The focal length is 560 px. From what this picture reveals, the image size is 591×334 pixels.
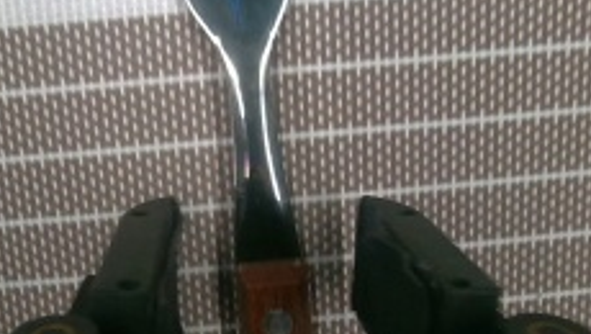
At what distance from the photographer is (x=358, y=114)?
4.54 inches

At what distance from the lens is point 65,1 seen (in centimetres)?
10.3

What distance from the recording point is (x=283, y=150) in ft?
0.37

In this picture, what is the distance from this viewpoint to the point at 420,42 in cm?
11.5

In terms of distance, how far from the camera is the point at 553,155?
123mm

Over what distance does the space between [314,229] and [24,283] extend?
6.2 cm

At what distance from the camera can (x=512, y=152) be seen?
12.2cm

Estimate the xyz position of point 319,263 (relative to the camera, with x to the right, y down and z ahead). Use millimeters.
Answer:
(5, 20, 117)

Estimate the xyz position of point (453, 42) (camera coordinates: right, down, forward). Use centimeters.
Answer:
(3.0, -2.4, 11.7)

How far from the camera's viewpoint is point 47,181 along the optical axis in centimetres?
10.7

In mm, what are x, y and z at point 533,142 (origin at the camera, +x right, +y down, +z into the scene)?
(48, -5, 122)

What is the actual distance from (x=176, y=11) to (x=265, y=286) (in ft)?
0.18

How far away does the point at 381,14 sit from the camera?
11.3 centimetres

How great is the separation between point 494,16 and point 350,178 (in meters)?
0.04

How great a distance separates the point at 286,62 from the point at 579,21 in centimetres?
5.8

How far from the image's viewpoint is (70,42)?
0.340 ft

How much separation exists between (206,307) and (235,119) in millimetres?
40
